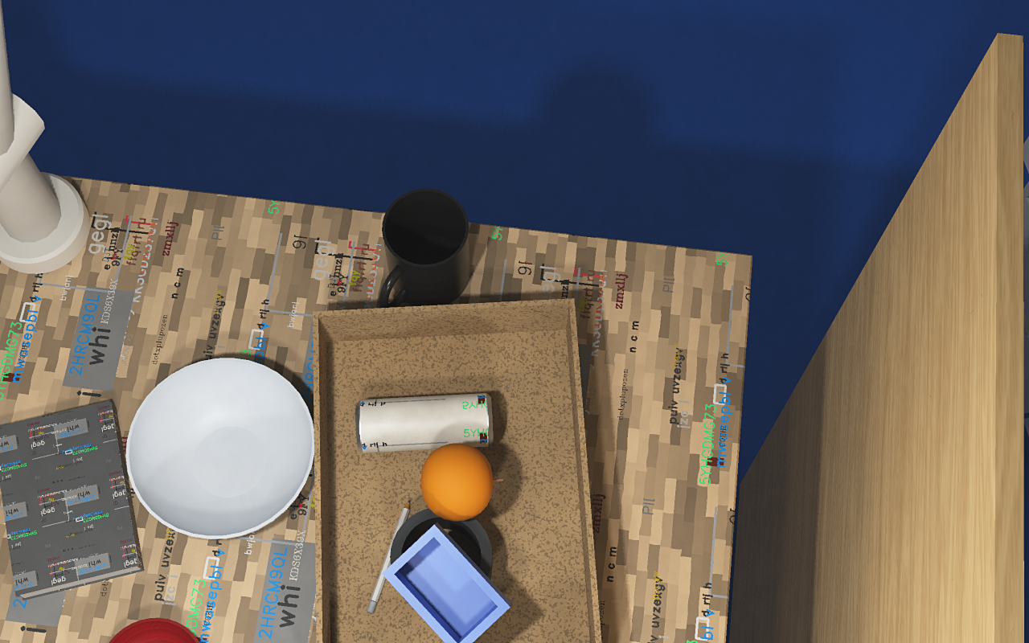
the can span across	0.05 m.
est. length of the can	0.13 m.
camera depth of the book	1.48 m.
the pencil camera depth	1.47 m.
